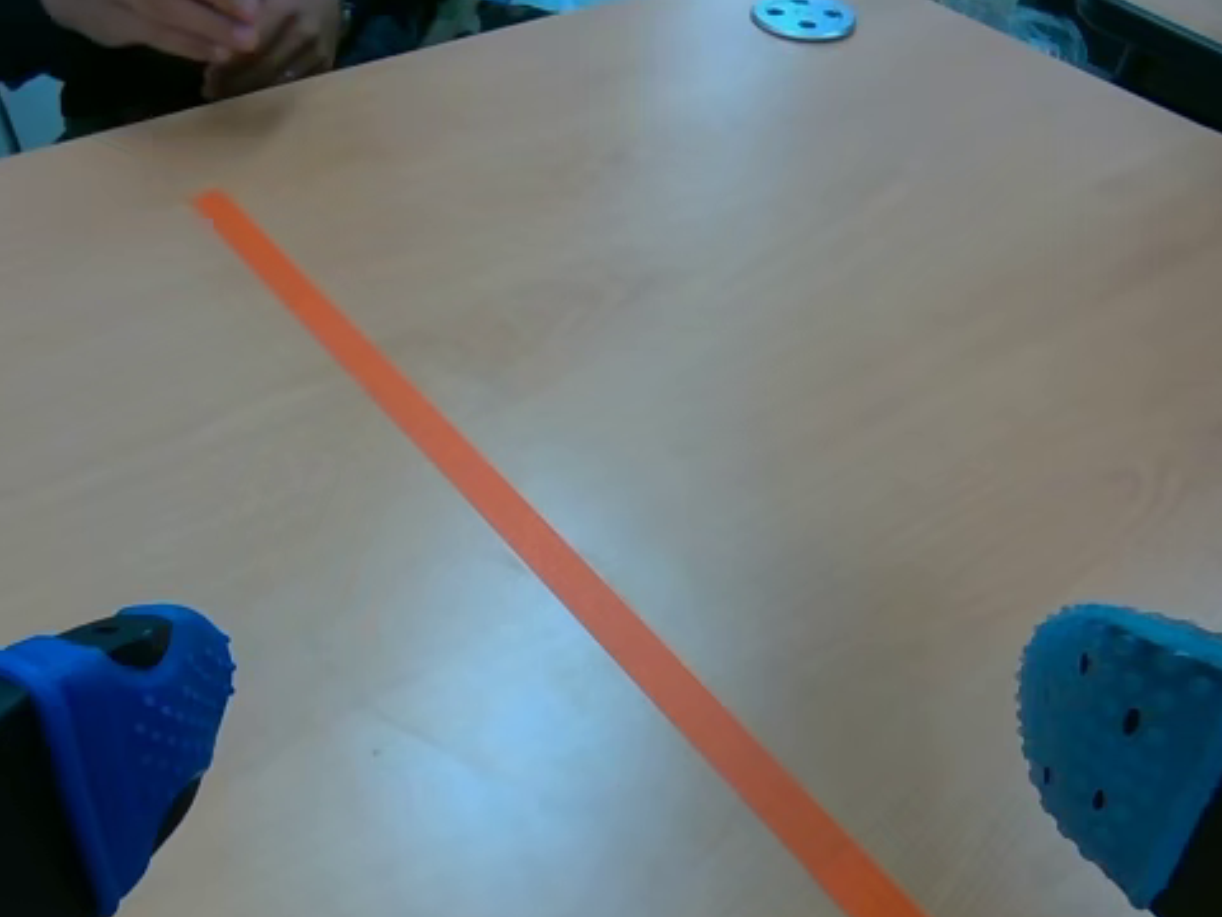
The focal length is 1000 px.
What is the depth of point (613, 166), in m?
0.56
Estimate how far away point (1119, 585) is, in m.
0.40
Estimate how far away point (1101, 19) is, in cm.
80.9
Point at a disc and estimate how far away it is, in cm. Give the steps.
Pixel: (804, 16)
Edges: (750, 17), (854, 17)
Size in the image = 854 - 750 = 104 px
Real size ≈ 7.4 cm
Depth = focal length · real size / size in the image = 1000 · 7.4 / 104 = 71.2 cm
